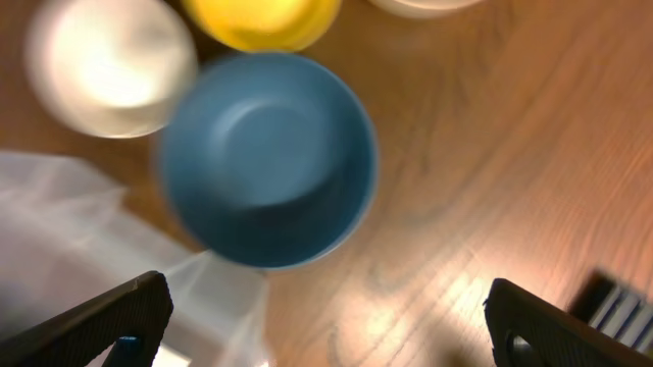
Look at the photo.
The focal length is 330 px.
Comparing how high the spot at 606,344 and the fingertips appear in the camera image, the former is lower.
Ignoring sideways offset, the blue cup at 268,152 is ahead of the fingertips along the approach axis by 227 mm.
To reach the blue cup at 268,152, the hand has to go left.
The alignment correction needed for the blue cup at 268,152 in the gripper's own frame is 54 mm to the left and 34 mm down.
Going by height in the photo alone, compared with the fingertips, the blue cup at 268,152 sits higher.
